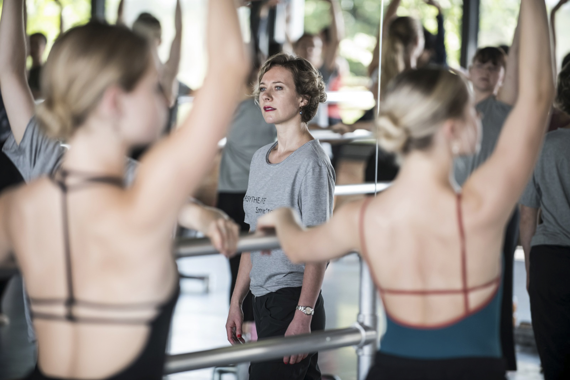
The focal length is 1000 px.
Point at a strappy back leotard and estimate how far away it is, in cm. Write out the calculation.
Position in the image: (450, 333)
Edge pixels: (362, 252), (501, 352)
Span in pixels = √((501 - 362)² + (352 - 252)²) = 171 px
Physical span ≈ 37.0 cm
Distance = focal length · physical span / span in pixels = 1000 · 37.0 / 171 = 216.4 cm
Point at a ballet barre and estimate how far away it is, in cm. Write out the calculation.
Position in the image: (272, 349)
Edge pixels: (166, 364), (374, 332)
Span in pixels = √((374 - 166)² + (364 - 332)²) = 210 px
Physical span ≈ 49.2 cm
Distance = focal length · physical span / span in pixels = 1000 · 49.2 / 210 = 234.3 cm
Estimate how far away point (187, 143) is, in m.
1.927
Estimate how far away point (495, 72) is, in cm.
450.6
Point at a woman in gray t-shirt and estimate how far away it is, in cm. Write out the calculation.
Position in the image: (294, 190)
Edge pixels: (278, 377), (294, 57)
Span in pixels = √((294 - 278)² + (377 - 57)²) = 320 px
Physical span ≈ 102.4 cm
Distance = focal length · physical span / span in pixels = 1000 · 102.4 / 320 = 320.0 cm
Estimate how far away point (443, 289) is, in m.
2.157
